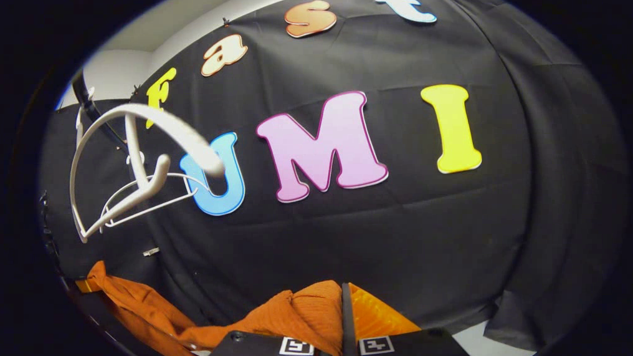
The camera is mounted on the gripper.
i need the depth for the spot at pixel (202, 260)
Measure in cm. 75 cm
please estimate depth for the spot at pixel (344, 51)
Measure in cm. 51 cm
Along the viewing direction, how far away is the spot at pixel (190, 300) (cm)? 75 cm
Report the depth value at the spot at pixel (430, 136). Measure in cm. 47 cm
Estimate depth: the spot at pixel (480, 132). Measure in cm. 42 cm
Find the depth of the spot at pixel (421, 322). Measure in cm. 54 cm
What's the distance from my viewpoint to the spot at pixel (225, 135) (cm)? 63 cm
